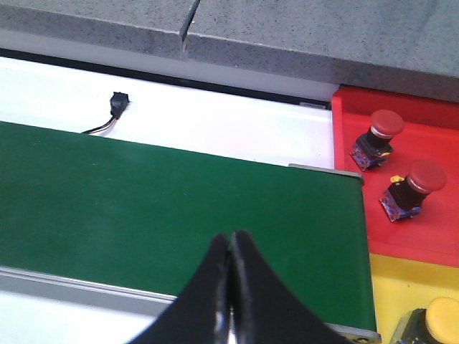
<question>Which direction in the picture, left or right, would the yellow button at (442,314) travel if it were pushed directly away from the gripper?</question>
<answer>right</answer>
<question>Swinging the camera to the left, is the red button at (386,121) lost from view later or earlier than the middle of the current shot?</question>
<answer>earlier</answer>
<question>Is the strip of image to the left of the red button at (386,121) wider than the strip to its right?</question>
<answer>yes</answer>
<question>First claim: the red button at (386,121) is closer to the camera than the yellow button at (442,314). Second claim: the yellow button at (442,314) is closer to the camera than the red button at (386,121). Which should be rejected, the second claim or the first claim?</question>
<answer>the first claim</answer>
